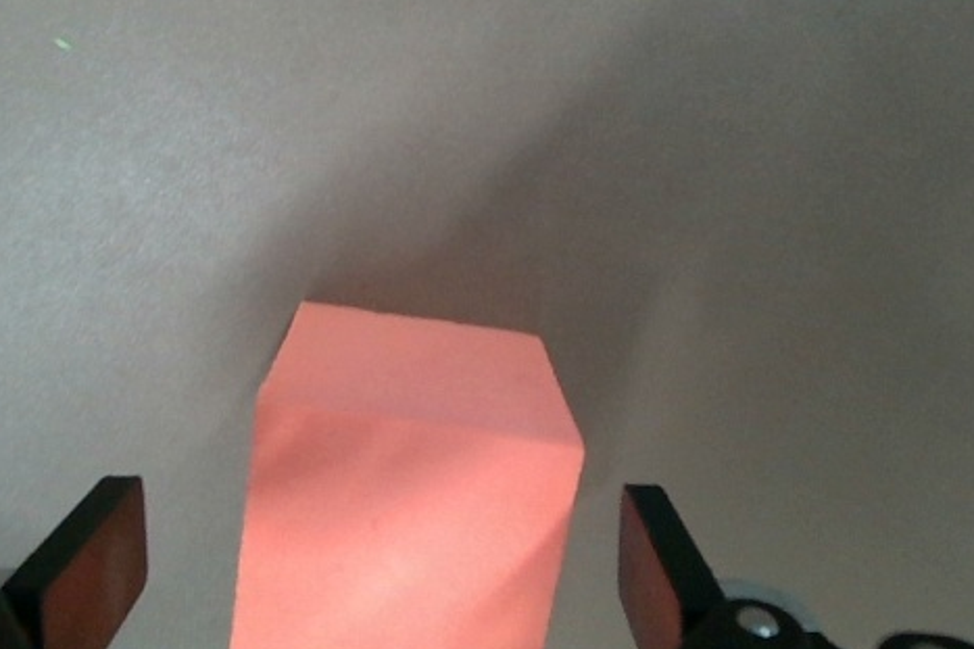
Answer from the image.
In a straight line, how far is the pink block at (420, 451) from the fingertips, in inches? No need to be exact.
The distance separating the pink block at (420, 451) from the fingertips is 1 inch.

